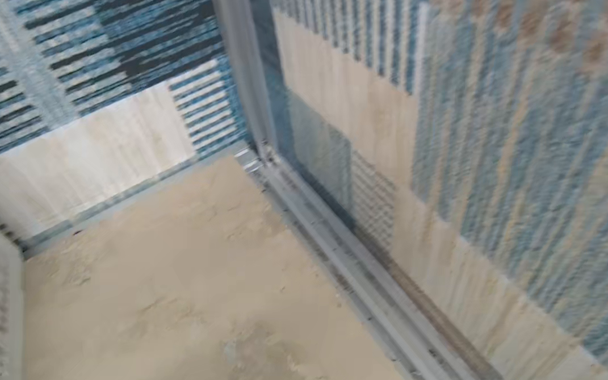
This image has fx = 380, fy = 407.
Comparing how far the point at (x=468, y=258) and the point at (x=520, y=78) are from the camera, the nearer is the point at (x=520, y=78).
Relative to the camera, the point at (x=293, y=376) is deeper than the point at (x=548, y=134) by 13.4 centimetres.
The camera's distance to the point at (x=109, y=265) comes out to 44.6 centimetres.
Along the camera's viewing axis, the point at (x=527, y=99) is 20.4 centimetres out.
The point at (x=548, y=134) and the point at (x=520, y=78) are 3.0 centimetres apart.
